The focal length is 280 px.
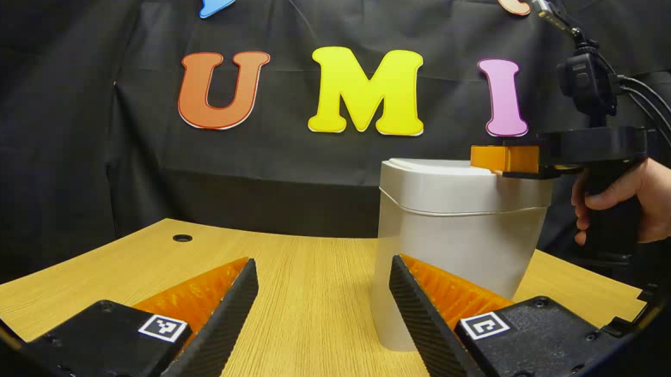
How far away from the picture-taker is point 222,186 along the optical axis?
742 millimetres

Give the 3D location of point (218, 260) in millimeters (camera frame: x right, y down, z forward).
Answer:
(-239, 179, 522)

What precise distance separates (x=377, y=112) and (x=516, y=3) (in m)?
0.809

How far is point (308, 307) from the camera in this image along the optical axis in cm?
41.0

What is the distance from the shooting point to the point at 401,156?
76.3 cm

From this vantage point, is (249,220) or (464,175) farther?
(249,220)

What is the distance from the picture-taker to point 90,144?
55.6 centimetres

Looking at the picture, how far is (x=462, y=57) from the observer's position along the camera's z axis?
0.712m

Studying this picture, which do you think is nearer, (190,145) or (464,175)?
(464,175)

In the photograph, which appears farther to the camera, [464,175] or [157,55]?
[157,55]

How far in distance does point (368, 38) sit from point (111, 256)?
946 mm

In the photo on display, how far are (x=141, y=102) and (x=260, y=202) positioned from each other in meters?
0.516

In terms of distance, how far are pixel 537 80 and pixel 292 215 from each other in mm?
945

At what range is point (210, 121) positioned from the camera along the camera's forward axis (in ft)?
2.360

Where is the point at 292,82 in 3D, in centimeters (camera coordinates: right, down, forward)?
(-12.3, -34.1, 72.5)

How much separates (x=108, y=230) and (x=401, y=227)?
892 mm

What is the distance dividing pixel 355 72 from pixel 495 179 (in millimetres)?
620

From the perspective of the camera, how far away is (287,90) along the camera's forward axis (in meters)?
0.728

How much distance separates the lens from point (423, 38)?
70.5 centimetres

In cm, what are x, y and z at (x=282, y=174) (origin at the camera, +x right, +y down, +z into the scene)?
(-14.7, -4.1, 74.8)

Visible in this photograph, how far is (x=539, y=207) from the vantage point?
23.6 cm
